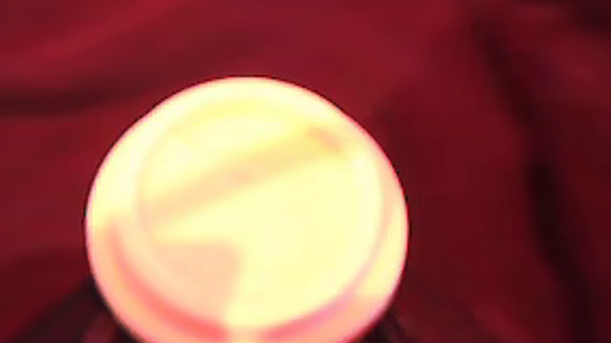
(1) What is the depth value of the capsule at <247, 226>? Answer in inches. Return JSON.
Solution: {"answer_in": 4.2}
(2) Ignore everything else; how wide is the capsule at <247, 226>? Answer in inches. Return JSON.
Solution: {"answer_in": 1.4}
